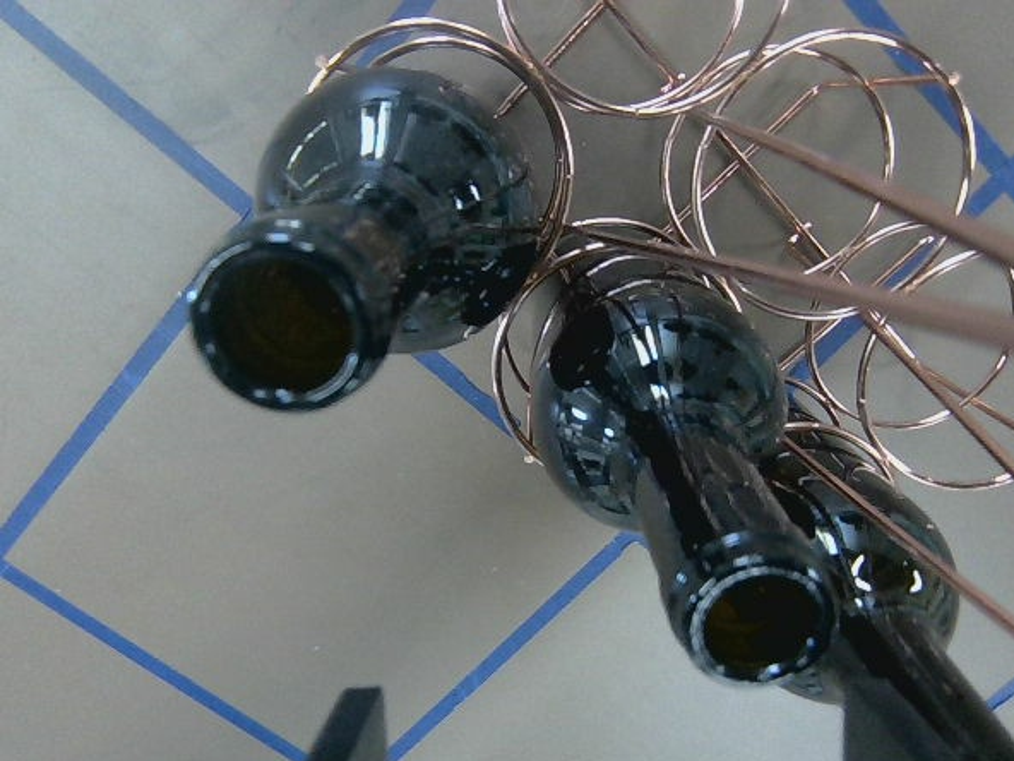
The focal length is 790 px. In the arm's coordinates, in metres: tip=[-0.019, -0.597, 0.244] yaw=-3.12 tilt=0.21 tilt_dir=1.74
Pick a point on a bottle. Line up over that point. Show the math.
Bottle: pixel (386, 240)
Spot straight below the gripper: (561, 389)
Error right in the image ≈ -0.039 m
Error up in the image ≈ 0.092 m
Image right, in the arm's axes = (cos(yaw), sin(yaw)) = (cos(-3.12), sin(-3.12)) = (-1.000, -0.022)
Image up, in the arm's axes = (-sin(yaw), cos(yaw)) = (0.022, -1.000)
Move = error right × image right + error up × image up = -0.039 × (-1.000, -0.022) + 0.092 × (0.022, -1.000) = (0.041, -0.091) m
Target = tip + move = (-0.019, -0.597) + (0.041, -0.091) = (0.022, -0.688) m
Distance to move = √(0.041² + (-0.091)²) = 0.100 m
Lined up before the move (within 0.02 m)? 0.100 ≥ 0.02, so no
